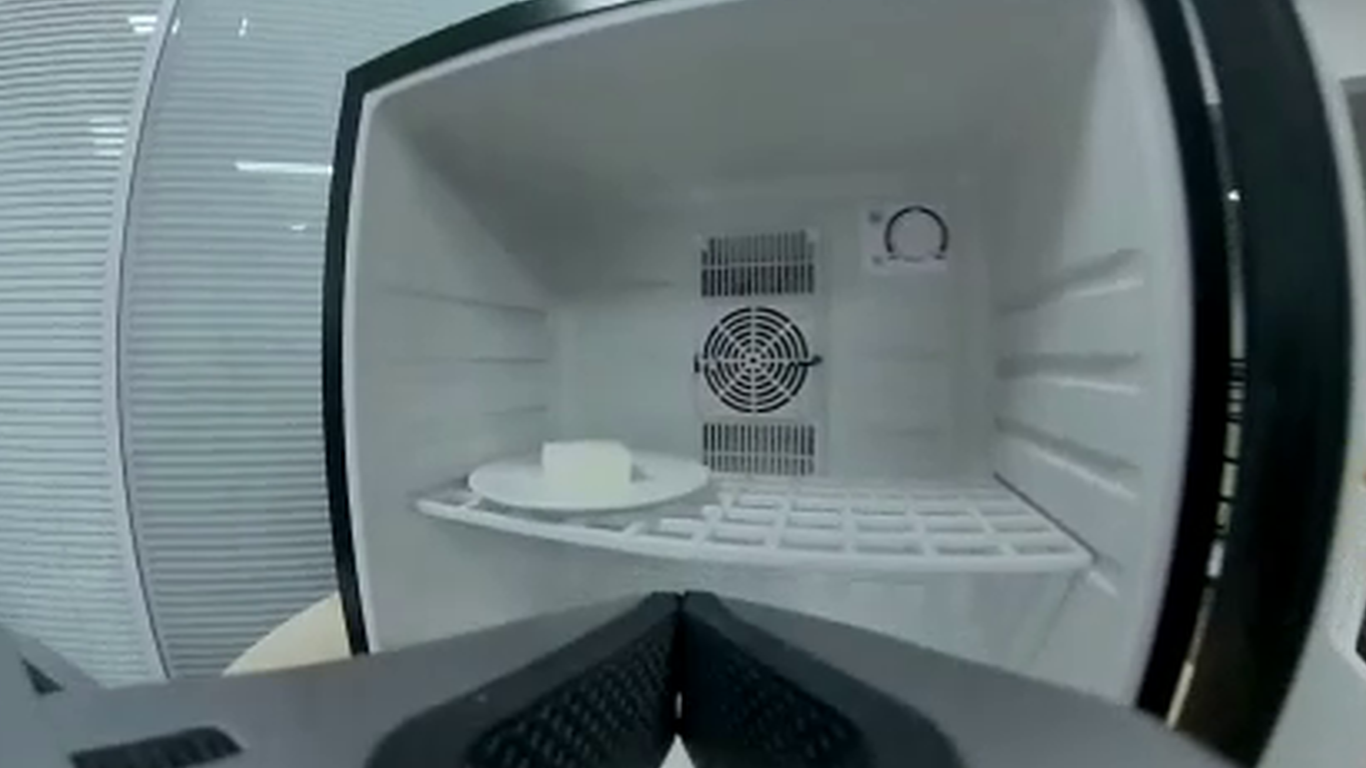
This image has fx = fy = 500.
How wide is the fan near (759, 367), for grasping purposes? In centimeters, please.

8.1 centimeters

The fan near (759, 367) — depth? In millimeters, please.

376 millimeters

